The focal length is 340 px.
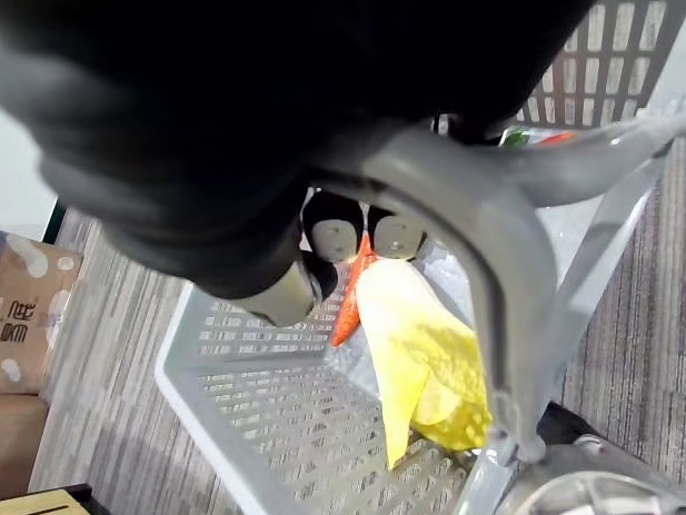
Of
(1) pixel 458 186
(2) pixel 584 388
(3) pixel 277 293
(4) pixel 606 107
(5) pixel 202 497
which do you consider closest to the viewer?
(1) pixel 458 186

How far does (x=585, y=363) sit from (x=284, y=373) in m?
0.425

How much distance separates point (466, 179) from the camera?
0.189 ft

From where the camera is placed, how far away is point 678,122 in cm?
9.5

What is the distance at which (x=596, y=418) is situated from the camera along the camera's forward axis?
0.459m

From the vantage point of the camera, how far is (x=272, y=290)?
0.087 meters

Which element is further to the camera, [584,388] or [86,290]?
[86,290]

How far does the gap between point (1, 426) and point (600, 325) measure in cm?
175.7

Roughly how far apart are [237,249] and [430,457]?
12.36 inches

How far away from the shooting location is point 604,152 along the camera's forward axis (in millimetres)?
68

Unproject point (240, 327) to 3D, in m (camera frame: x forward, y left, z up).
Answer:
(0.329, 0.102, -0.070)

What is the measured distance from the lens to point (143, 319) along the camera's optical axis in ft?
3.579

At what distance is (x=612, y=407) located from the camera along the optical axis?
0.455 m

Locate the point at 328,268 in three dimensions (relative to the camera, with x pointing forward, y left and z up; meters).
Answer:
(0.116, 0.005, -0.004)

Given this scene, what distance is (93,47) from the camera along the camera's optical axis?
0.124ft

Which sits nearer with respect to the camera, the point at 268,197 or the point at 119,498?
the point at 268,197

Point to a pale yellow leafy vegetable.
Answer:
(428, 358)

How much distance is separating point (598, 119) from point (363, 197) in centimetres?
31.1
